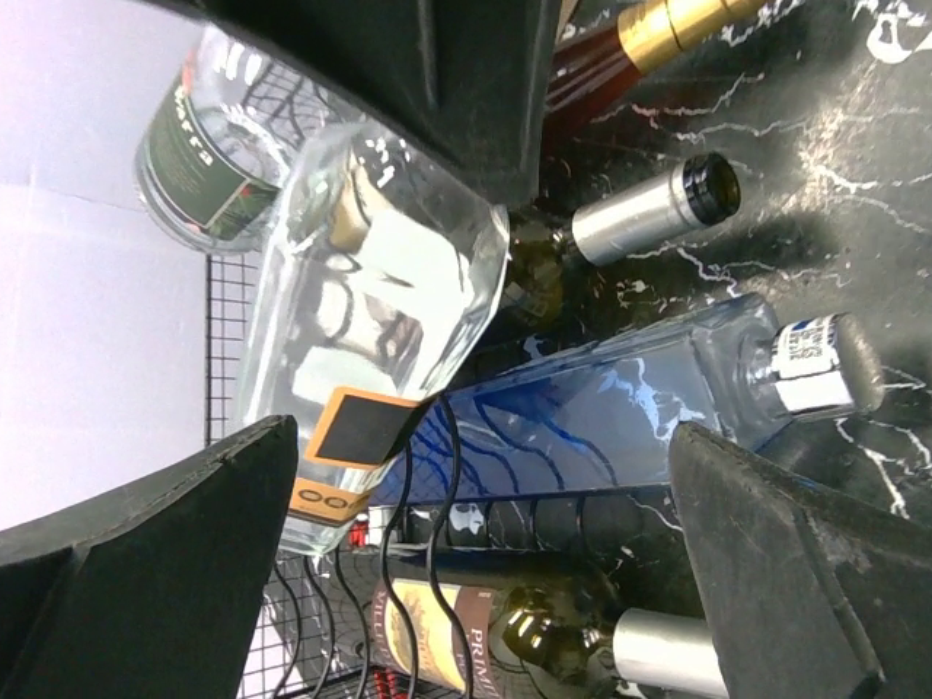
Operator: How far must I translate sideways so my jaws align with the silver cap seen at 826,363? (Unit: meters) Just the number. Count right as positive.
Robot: 0.106
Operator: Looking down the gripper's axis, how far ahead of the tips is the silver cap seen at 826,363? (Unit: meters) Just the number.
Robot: 0.040
